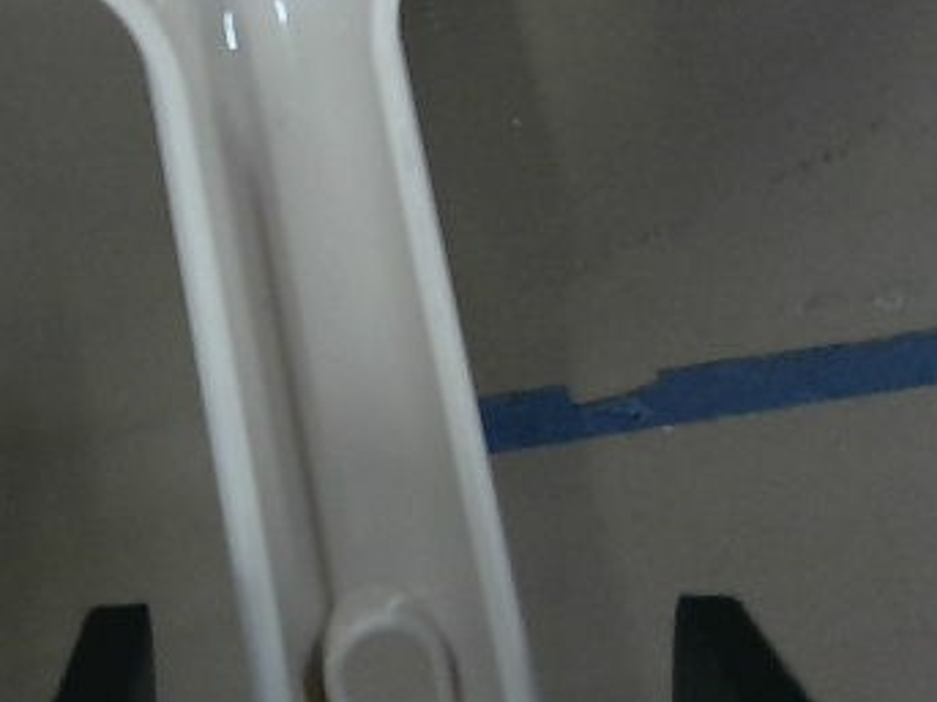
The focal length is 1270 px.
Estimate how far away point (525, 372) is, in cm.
21.9
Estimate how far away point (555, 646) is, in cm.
22.3
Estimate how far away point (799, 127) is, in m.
0.219
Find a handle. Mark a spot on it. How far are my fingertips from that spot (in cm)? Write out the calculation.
Where the fingertips would meet: pixel (409, 669), depth ≈ 16.0 cm
Handle: pixel (348, 449), depth ≈ 14.6 cm
Ahead = object depth - fingertip depth = 14.6 - 16.0 = -1.4 cm
Right of the fingertips ≈ -0.8 cm
Down from the fingertips ≈ -3.0 cm
Distance = √(ahead² + right² + down²) = √((-1.4)² + (-0.8)² + (-3.0)²) = 3.4 cm
